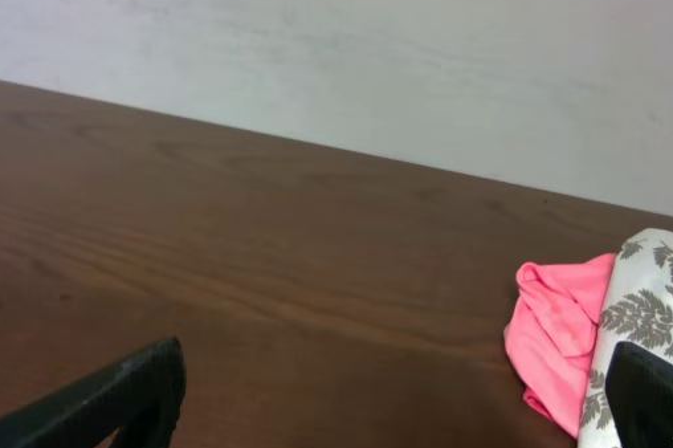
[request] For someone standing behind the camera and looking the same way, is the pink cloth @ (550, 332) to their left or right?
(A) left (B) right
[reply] (B) right
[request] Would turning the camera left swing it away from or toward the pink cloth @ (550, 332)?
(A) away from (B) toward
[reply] (A) away from
